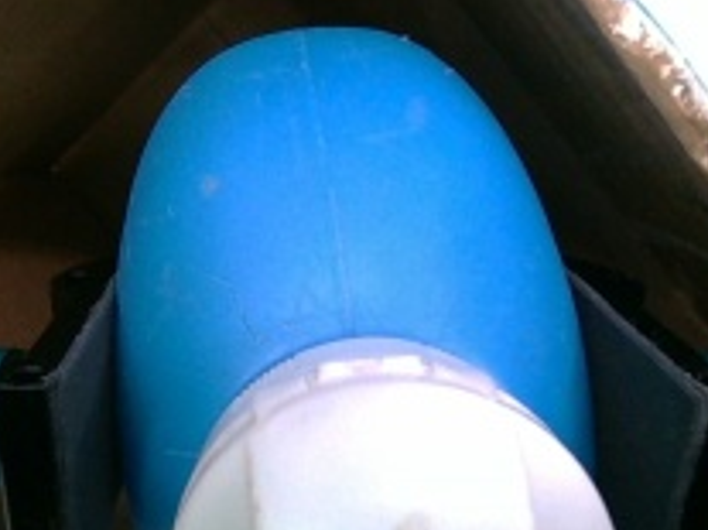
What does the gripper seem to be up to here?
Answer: It seems to be grasping or about to grasp a bottle.
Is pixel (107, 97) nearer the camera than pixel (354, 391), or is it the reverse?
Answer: pixel (354, 391)
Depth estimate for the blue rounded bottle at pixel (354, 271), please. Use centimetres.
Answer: 8.1 centimetres
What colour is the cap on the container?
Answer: The cap is white.
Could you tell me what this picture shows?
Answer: It's a close-up from above of a rounded blue plastic bottle with a white cap, sitting between dark gripper jaws in what looks like a cardboard box.
